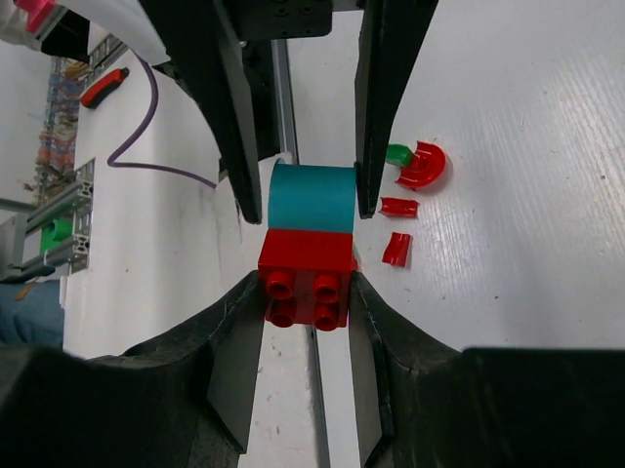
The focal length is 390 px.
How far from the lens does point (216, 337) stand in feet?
0.273

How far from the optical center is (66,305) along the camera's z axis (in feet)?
2.515

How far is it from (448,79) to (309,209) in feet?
1.009

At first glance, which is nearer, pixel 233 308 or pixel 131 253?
pixel 233 308

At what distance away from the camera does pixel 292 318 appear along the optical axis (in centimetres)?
13.9

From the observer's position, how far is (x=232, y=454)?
94 mm

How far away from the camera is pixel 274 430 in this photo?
413mm

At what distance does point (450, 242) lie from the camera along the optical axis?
0.347 meters

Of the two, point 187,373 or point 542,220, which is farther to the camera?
point 542,220

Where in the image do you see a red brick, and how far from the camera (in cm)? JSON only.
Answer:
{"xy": [305, 268], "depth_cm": 12.8}

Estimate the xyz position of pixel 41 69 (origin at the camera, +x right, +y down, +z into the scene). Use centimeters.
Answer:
(-154.3, -89.9, 209.8)

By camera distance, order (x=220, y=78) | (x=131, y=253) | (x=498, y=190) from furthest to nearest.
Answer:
(x=131, y=253) → (x=498, y=190) → (x=220, y=78)

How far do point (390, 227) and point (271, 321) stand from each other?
261 mm

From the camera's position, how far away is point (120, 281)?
670 millimetres

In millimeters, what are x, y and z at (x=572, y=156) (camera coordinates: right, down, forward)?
(202, -60, 304)

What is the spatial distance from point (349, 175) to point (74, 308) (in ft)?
2.607

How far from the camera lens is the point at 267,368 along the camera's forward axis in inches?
17.11

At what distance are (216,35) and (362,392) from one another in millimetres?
103
